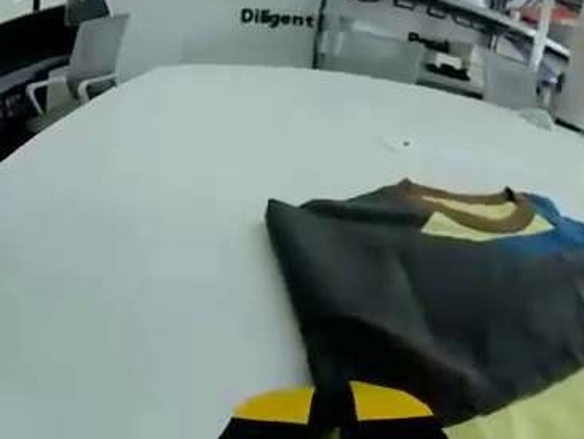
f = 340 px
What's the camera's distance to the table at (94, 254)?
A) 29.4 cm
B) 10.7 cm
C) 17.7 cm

C)

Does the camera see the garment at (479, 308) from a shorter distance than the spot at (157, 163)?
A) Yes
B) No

A)

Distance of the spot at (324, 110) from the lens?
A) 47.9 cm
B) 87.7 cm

A)

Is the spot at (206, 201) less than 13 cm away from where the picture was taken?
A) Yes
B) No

B)

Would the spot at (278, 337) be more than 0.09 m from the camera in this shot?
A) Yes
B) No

A)

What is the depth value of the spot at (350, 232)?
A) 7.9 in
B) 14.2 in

A)

